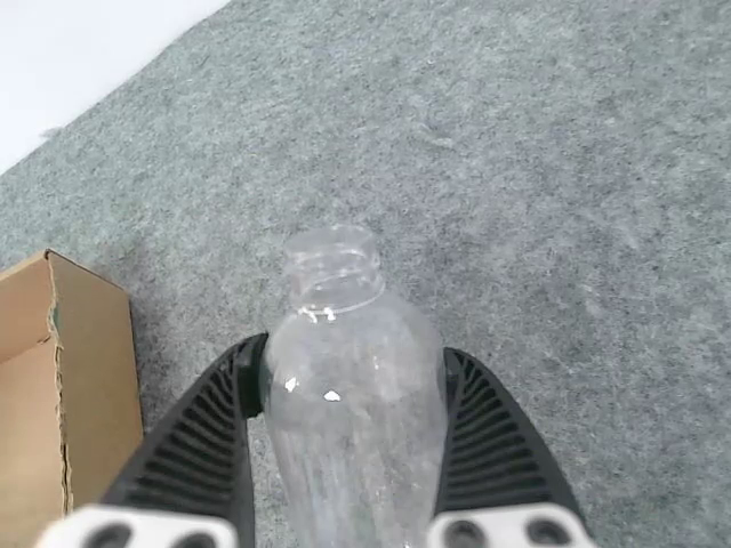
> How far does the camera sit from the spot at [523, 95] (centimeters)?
26.3cm
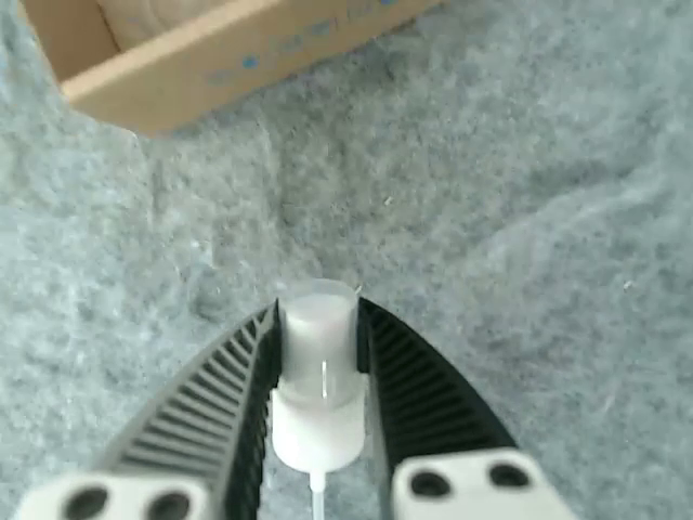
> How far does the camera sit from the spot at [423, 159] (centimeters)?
16.4cm
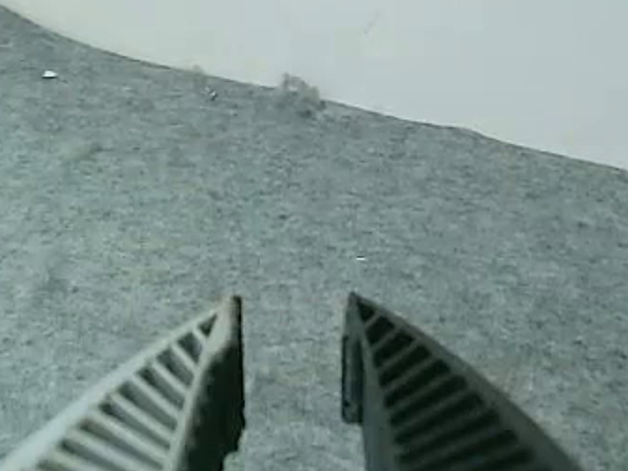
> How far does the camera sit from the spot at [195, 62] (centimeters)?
47.9cm
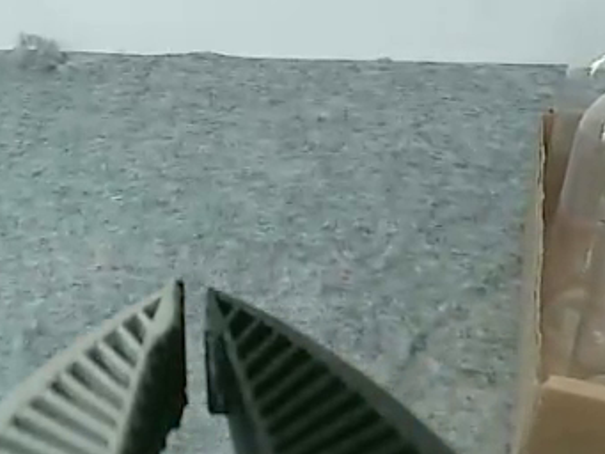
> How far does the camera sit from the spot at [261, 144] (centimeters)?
36.4cm
